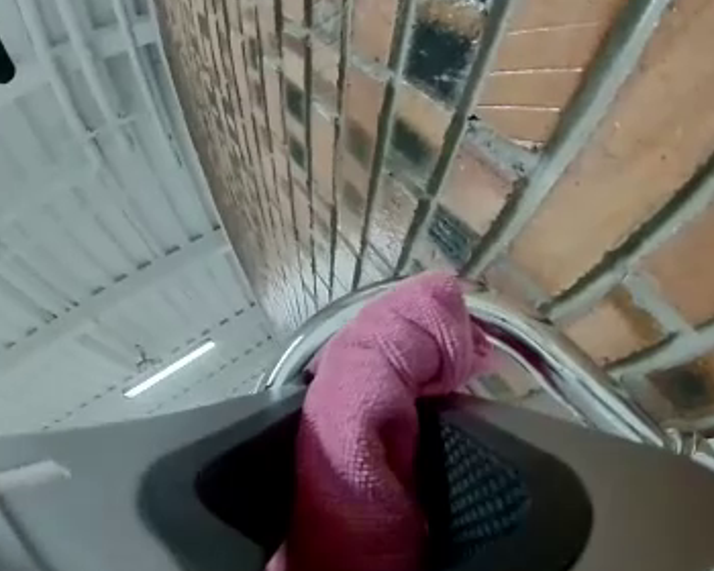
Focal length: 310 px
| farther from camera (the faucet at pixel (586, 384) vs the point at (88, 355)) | The point at (88, 355) |
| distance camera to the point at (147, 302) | 2796mm |
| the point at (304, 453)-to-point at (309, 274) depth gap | 579mm |
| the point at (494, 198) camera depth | 180mm |
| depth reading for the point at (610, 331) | 158mm |
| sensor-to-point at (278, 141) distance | 418mm |
